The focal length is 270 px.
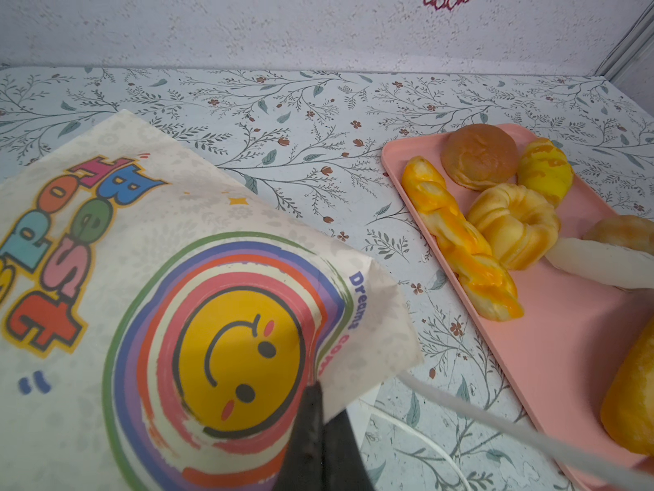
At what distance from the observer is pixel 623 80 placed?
630 mm

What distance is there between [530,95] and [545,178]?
0.28 metres

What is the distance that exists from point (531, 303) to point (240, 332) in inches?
11.97

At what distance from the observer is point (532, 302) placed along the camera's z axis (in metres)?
0.29

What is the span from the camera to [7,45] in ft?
1.29

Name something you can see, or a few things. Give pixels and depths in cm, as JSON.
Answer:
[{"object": "bag", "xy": [100, 298], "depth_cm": 13.9}]

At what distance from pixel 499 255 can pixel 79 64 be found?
2.148ft

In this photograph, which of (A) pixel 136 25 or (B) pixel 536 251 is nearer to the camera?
(B) pixel 536 251

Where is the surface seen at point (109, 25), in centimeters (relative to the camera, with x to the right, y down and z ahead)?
(-32.5, -31.0, 40.3)

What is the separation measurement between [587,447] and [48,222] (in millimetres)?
414

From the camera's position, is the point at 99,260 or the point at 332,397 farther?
the point at 99,260

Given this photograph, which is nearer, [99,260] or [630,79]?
[99,260]

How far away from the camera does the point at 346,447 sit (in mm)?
68

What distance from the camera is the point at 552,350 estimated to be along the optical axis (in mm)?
269

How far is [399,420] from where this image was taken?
0.735 feet

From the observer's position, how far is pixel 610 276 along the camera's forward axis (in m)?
0.27

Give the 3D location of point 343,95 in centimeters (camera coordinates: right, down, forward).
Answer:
(2.7, -22.9, 45.0)

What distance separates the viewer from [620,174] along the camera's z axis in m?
0.43
